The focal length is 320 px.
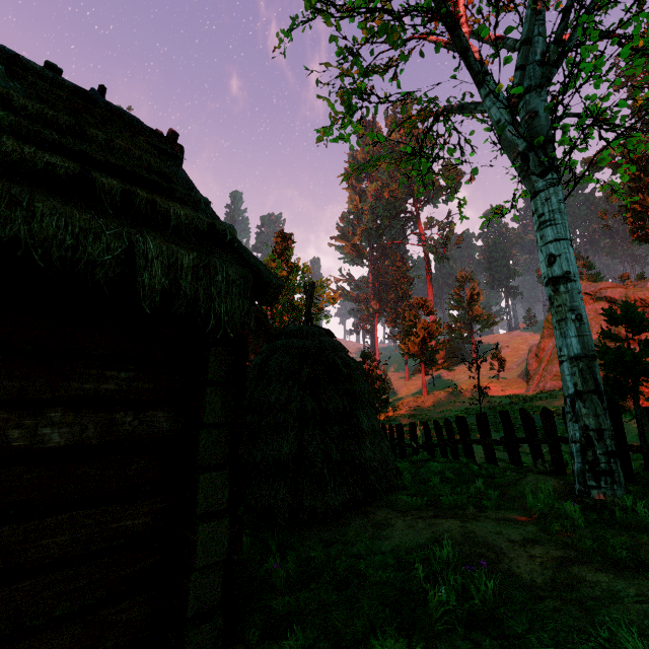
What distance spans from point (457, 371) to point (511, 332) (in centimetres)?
2849

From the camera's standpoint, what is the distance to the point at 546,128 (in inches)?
254

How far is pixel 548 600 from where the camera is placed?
2.54 m

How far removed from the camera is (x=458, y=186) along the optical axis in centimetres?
6247

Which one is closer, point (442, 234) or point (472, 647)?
point (472, 647)

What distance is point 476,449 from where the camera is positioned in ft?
45.5

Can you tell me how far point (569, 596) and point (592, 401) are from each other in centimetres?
392

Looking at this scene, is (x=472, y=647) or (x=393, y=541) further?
(x=393, y=541)

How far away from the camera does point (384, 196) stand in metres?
65.0

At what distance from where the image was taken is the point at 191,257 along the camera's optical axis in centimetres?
290

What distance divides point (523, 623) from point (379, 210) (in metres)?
73.0

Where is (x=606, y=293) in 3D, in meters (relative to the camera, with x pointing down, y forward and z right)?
(-3.04, 31.86, 27.73)

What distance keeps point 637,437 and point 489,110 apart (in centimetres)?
1453

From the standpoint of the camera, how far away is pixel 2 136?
2.51 metres

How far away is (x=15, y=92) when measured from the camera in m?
3.70

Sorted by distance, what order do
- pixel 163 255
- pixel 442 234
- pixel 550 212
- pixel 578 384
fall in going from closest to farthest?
1. pixel 163 255
2. pixel 578 384
3. pixel 550 212
4. pixel 442 234

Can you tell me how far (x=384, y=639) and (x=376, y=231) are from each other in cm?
7441

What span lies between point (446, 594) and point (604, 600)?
1170 millimetres

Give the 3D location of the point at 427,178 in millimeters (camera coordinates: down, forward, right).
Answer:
(-6033, 13453, 4267)

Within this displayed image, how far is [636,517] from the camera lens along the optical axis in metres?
4.15

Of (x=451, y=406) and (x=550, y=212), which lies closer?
(x=550, y=212)

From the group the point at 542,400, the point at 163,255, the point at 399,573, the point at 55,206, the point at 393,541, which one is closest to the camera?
the point at 55,206

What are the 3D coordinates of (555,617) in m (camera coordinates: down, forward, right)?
(2.14, 2.38, 1.69)
